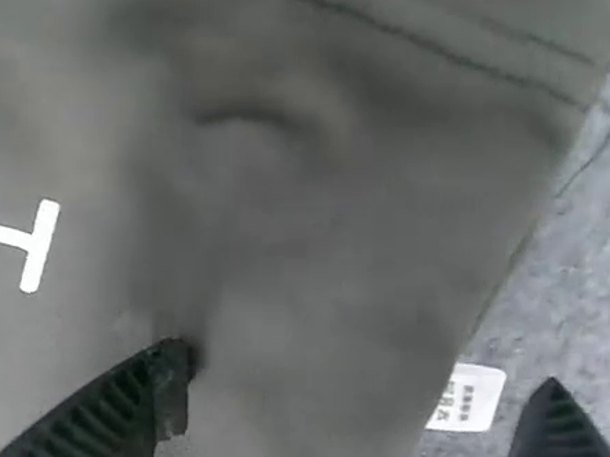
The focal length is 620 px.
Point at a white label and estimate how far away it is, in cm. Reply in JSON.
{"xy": [463, 398], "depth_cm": 14.9}
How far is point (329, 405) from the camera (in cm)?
15.0
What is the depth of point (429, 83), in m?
0.125
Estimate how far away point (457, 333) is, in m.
0.143
